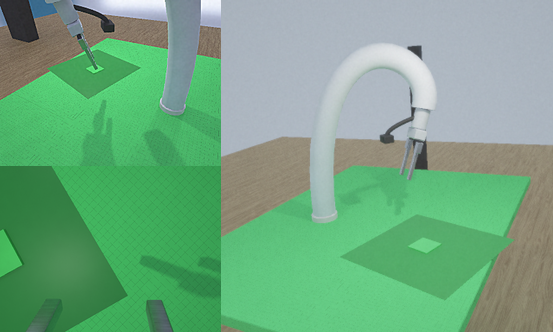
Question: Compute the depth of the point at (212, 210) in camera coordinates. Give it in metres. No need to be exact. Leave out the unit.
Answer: 0.25

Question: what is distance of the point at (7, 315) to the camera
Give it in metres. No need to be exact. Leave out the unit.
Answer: 0.29

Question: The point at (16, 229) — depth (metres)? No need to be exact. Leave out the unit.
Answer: 0.28

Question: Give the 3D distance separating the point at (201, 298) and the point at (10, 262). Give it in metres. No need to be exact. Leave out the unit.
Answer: 0.33

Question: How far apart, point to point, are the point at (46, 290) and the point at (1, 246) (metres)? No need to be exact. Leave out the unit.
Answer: 0.11

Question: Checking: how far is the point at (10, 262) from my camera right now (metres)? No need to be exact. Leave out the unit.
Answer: 0.28

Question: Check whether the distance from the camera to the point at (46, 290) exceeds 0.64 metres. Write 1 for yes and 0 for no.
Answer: 0

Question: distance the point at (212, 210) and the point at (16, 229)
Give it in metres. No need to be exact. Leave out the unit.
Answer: 0.33

